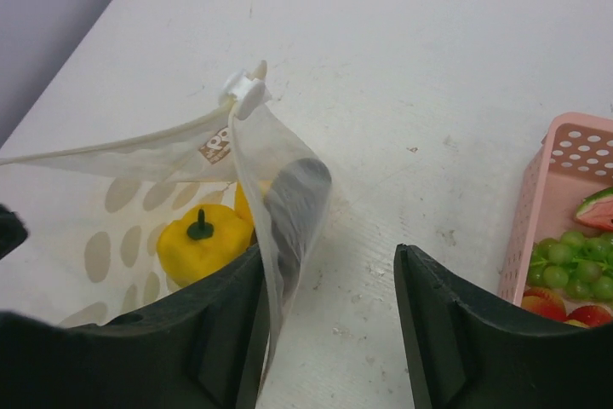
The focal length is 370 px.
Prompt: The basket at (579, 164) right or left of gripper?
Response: Right

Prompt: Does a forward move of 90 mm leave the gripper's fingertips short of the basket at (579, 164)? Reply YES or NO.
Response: YES

